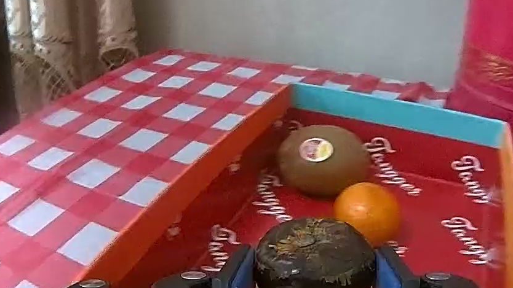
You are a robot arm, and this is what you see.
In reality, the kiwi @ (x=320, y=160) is six centimetres wide.
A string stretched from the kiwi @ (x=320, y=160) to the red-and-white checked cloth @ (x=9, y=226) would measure twenty-two centimetres.
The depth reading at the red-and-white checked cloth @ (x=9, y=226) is twenty-six centimetres.
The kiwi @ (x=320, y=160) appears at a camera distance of thirty centimetres.
